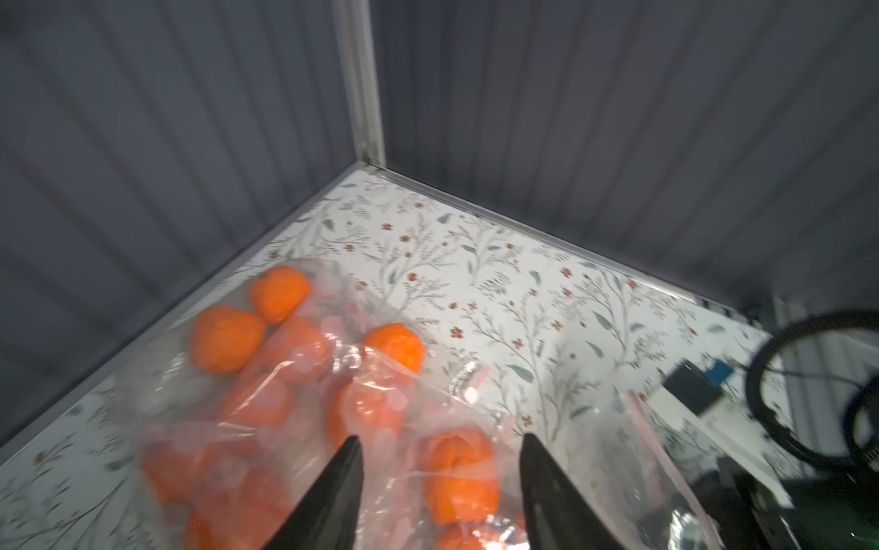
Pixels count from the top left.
The side-to-side move that centers the gripper on the wrinkled orange @ (462,487) is 1.8 cm to the right.
Pointing the TCP at the wrinkled orange @ (462,487) means moving it in the image down.
